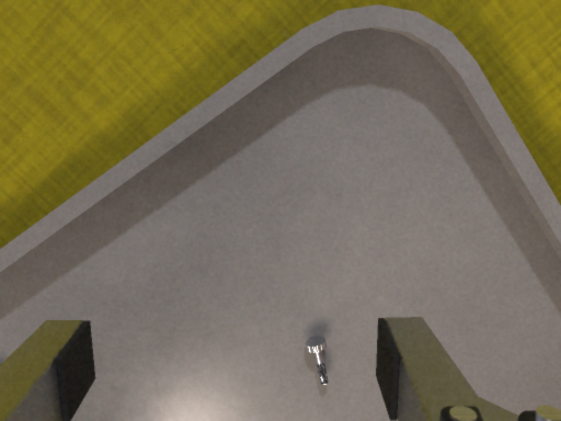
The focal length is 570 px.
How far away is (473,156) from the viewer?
0.799ft

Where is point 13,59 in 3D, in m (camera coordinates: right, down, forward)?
(-0.110, -0.062, 0.235)

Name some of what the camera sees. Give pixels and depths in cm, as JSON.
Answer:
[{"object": "tray", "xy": [307, 238], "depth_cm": 25.3}, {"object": "bolt", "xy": [317, 350], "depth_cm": 25.8}]

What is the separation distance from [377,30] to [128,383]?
0.645 ft

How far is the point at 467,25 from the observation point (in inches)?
9.13

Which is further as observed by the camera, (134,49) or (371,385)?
(371,385)

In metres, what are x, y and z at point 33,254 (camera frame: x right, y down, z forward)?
(-0.111, 0.020, 0.255)

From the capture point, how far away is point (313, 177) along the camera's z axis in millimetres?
246

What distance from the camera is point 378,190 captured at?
9.74 inches

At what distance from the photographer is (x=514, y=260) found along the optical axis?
10.10 inches

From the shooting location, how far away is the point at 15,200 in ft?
0.823

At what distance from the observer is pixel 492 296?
0.261 m

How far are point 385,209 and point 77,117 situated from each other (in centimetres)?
13.8

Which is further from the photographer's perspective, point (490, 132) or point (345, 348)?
point (345, 348)

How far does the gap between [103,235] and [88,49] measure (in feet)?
0.260

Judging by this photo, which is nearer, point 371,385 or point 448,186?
point 448,186

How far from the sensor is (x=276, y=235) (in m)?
0.253

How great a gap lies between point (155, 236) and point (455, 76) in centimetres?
14.4
